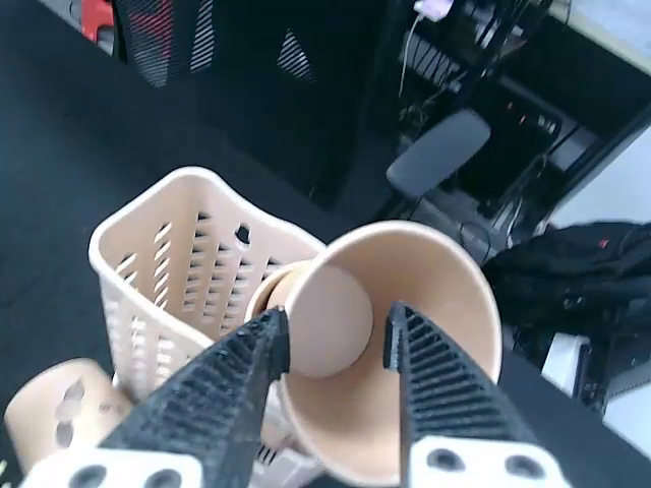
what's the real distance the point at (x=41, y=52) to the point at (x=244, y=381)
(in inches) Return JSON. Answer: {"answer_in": 19.1}
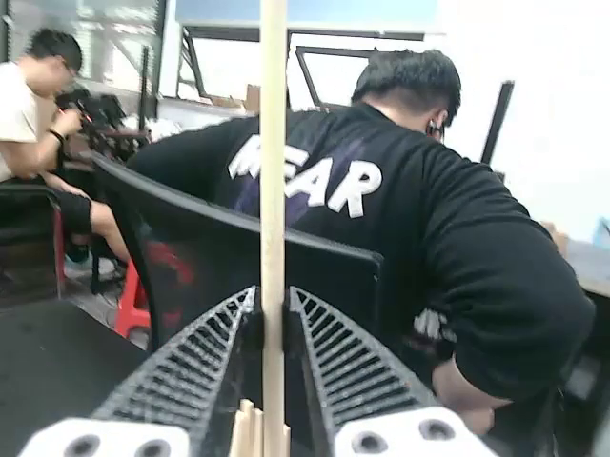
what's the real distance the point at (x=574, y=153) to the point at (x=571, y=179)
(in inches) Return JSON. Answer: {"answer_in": 3.6}
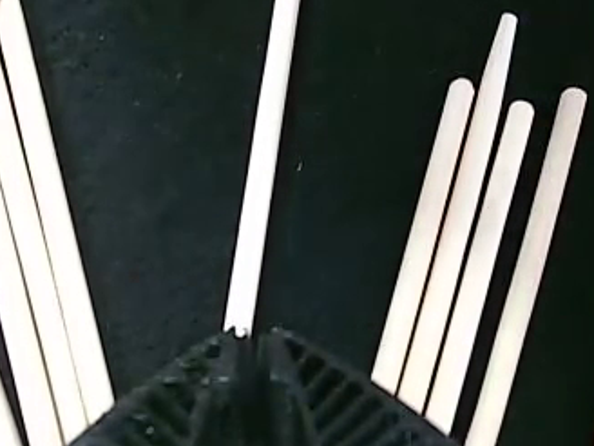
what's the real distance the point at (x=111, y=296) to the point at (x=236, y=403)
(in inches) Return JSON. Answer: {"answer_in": 2.2}
